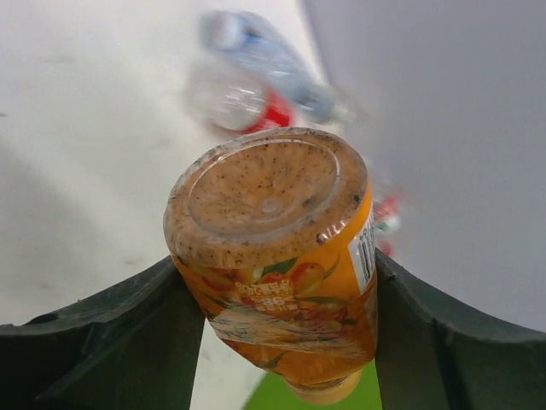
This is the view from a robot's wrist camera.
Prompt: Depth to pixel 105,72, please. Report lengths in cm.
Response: 28.5

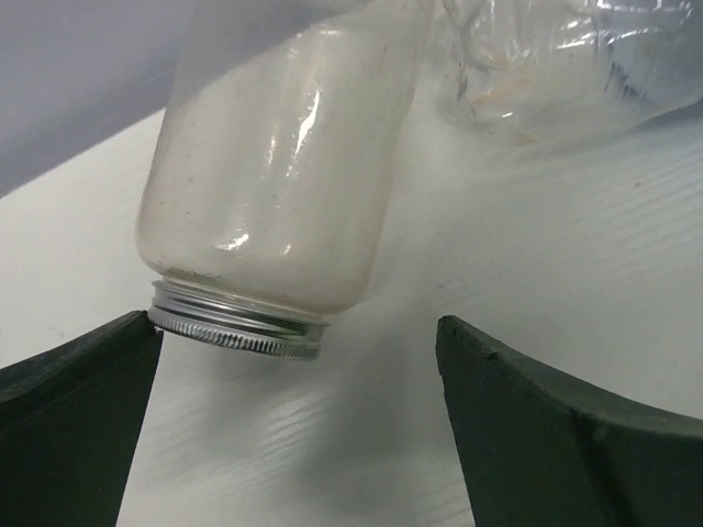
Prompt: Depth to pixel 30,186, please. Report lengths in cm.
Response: 19.3

